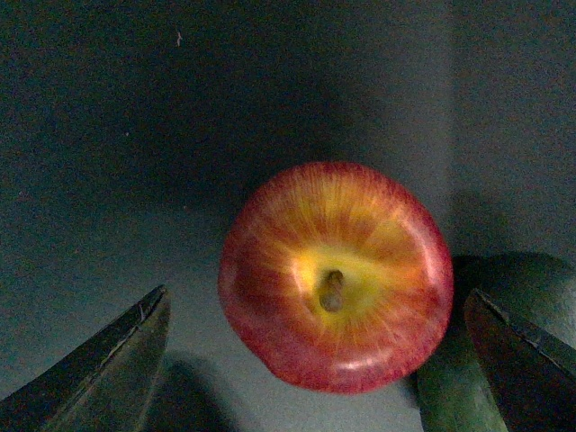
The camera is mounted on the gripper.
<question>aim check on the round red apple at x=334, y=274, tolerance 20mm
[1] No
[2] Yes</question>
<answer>2</answer>
